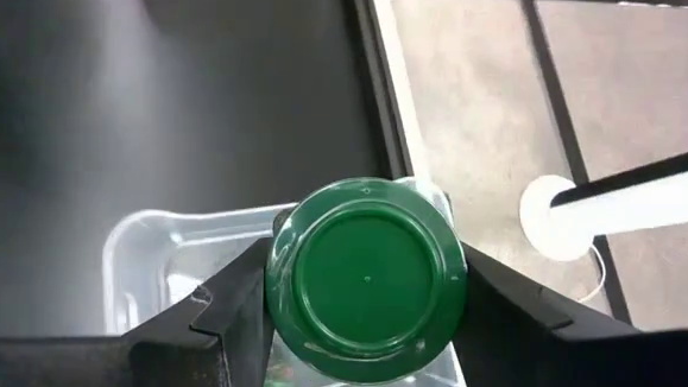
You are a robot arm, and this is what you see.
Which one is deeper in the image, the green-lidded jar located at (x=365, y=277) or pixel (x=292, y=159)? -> pixel (x=292, y=159)
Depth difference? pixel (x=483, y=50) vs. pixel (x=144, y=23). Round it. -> 121 cm
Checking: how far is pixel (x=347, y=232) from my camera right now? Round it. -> 8 cm
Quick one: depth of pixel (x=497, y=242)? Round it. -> 132 cm
